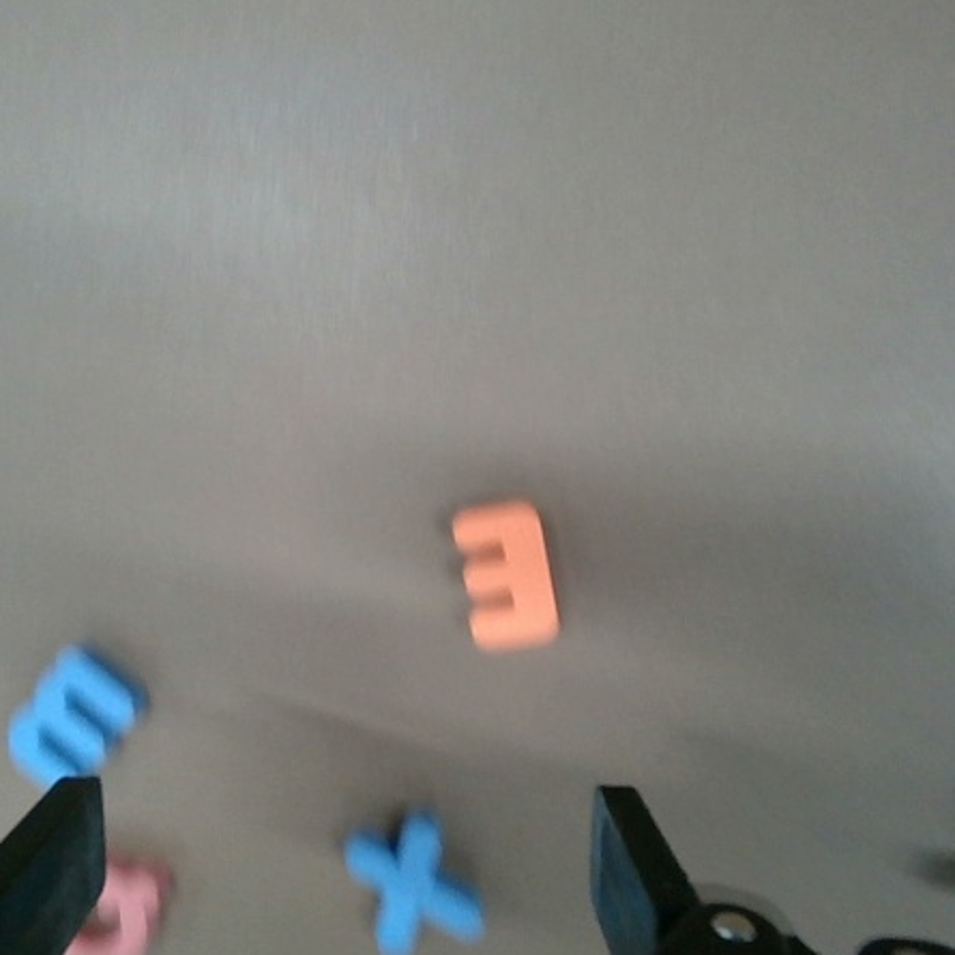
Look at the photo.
Question: Is the pink letter near x=121, y=913 within 1.6 in of the gripper's line of approach? Reply YES or NO.
Answer: NO

Question: how far is the pink letter near x=121, y=913 in front of gripper along the direction its pointing
Give it in inches. Digits only.
Answer: 2.3

